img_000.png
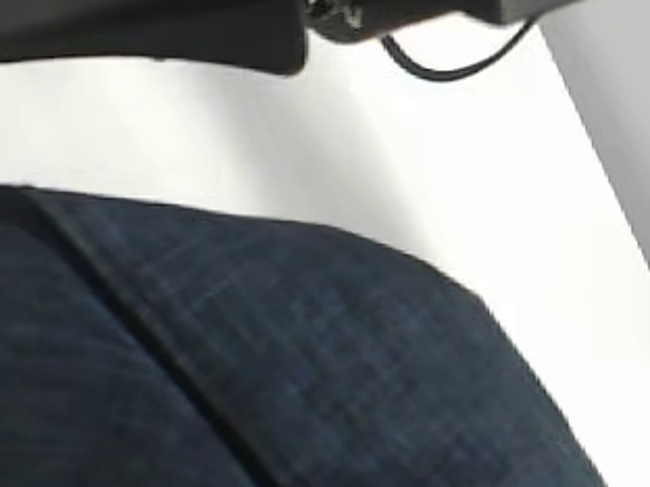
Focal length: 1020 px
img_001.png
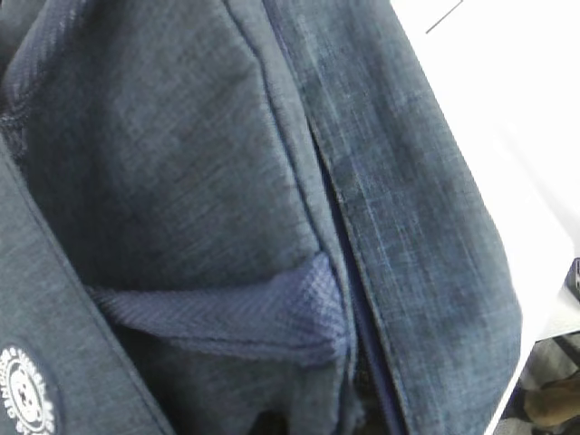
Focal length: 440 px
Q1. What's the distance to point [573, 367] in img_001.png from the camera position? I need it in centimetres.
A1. approx. 164.4 centimetres

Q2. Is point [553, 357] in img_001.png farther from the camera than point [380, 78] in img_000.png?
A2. yes

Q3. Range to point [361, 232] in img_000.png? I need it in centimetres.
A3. approx. 48.9 centimetres

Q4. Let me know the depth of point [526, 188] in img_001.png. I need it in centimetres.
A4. approx. 61.9 centimetres

